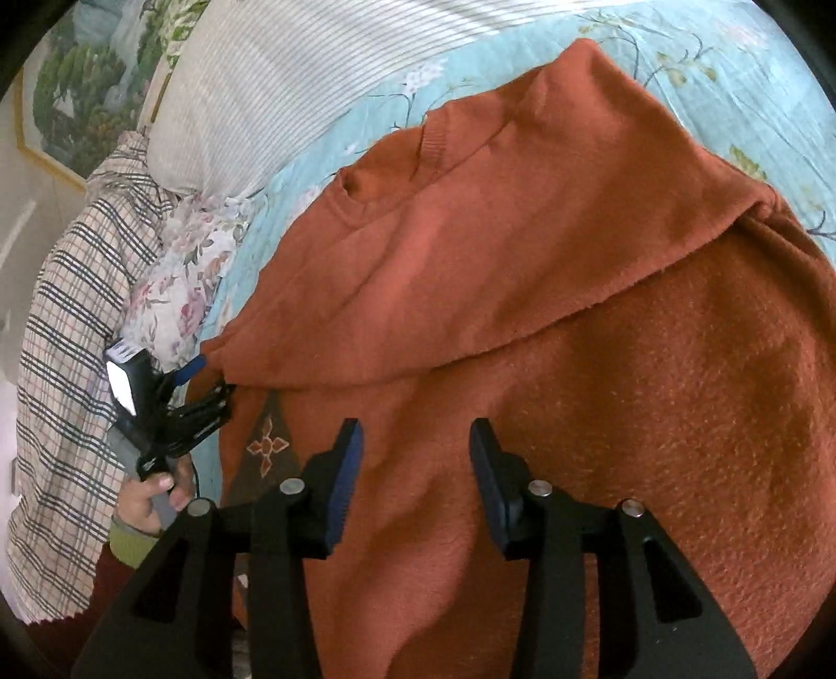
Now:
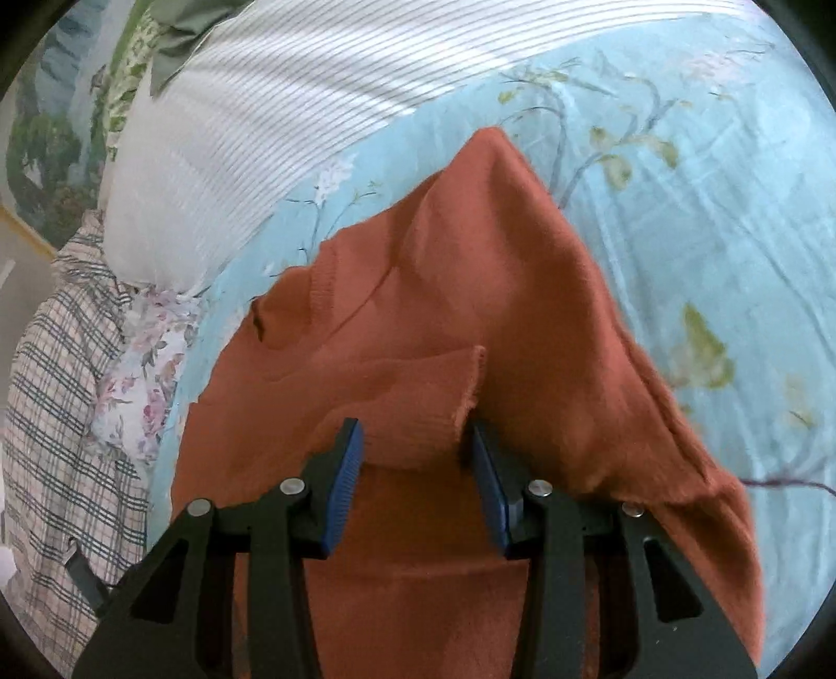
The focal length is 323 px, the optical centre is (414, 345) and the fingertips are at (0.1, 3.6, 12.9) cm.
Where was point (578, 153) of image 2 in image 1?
[649, 64]
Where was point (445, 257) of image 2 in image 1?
[563, 110]
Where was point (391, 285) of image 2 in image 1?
[508, 133]
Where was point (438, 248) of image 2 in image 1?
[556, 105]
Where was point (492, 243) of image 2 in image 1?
[599, 102]
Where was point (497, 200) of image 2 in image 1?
[599, 79]
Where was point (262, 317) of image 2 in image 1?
[355, 177]
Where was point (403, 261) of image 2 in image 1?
[520, 116]
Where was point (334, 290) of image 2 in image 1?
[446, 140]
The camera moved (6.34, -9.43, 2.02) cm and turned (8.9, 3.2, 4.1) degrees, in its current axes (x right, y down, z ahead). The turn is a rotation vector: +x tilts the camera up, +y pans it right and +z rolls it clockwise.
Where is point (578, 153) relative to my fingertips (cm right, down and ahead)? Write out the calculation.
Match in image 1: (649, 64)
Lens distortion: too large to triangulate
Depth by eye ≈ 14.1 cm
Right of the camera ≈ 9.2 cm
Down from the camera ≈ -10.8 cm
From the fingertips = (right, down, depth) − fingertips = (9.2, -10.8, 14.1) − (0.1, 3.6, 12.9) = (9.1, -14.4, 1.2) cm
Between the fingers? no
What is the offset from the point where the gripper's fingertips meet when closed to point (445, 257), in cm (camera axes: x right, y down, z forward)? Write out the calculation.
Match in image 1: (563, 110)
Lens distortion: too large to triangulate
Depth by eye ≈ 15.5 cm
Right of the camera = (x − centre x) × depth / focal length = (445 − 414) × 15.5 / 323 = 1.5 cm
Down from the camera = (y − centre y) × depth / focal length = (257 − 345) × 15.5 / 323 = -4.2 cm
From the fingertips = (right, down, depth) − fingertips = (1.5, -4.2, 15.5) − (0.1, 3.6, 12.9) = (1.4, -7.8, 2.6) cm
Between the fingers? no
